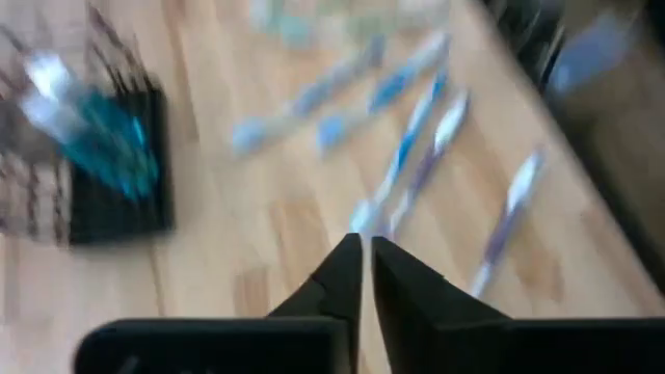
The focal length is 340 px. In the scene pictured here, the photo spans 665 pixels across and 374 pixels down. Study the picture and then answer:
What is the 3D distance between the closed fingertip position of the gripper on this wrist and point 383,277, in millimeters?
24

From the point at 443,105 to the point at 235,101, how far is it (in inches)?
8.54

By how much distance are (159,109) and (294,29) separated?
0.576 feet

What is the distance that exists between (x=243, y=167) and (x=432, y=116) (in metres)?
0.20

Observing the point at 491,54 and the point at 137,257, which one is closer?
the point at 137,257

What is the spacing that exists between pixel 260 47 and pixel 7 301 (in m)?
0.33

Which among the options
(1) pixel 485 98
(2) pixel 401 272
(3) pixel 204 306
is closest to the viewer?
(2) pixel 401 272

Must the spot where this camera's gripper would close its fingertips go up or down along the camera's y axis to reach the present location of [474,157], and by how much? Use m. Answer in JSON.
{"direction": "up", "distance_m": 0.052}

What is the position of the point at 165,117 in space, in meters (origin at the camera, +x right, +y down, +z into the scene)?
(-0.174, -0.075, 0.343)

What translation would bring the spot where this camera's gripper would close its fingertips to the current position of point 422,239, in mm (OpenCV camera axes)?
(68, 25, 191)

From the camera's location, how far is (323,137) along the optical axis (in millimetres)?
337

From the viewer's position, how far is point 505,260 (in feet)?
0.97

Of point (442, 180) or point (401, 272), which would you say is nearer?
point (401, 272)

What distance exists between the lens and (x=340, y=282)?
0.238 feet

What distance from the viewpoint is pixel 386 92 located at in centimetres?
35.6

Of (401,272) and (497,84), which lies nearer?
(401,272)

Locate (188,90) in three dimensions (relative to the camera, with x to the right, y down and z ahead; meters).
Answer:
(-0.156, -0.106, 0.356)

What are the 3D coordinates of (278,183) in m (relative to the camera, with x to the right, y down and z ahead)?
(-0.054, -0.007, 0.321)

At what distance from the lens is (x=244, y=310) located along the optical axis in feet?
0.91

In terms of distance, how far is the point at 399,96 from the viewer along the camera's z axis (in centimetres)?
35.4

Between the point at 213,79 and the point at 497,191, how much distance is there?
31.3 cm

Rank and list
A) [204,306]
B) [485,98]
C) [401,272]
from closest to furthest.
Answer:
[401,272]
[204,306]
[485,98]

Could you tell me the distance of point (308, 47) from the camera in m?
0.38

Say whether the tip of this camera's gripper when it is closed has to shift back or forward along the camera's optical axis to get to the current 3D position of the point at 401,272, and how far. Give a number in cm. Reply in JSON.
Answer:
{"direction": "back", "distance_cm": 3.1}

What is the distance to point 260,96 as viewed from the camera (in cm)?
35.4

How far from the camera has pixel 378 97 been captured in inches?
13.94

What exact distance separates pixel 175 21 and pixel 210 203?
0.24 metres
